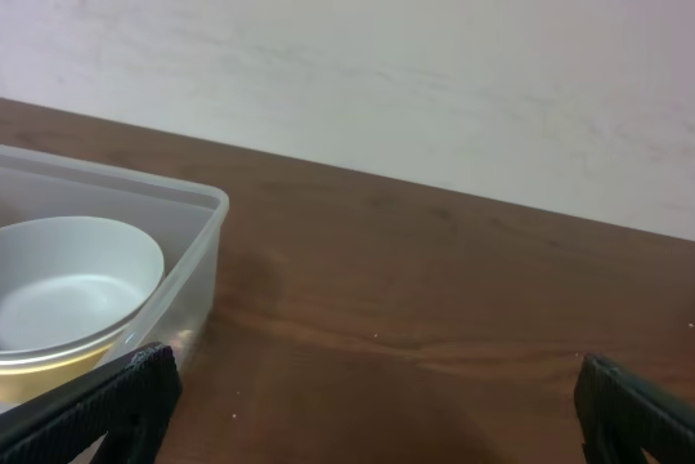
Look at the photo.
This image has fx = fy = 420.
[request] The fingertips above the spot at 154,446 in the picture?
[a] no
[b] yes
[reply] [b]
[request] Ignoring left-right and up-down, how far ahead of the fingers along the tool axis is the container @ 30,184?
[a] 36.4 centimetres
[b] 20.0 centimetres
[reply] [b]
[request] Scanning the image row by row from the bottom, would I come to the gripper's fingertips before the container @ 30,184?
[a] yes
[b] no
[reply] [a]
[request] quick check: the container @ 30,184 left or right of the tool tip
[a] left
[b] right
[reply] [a]
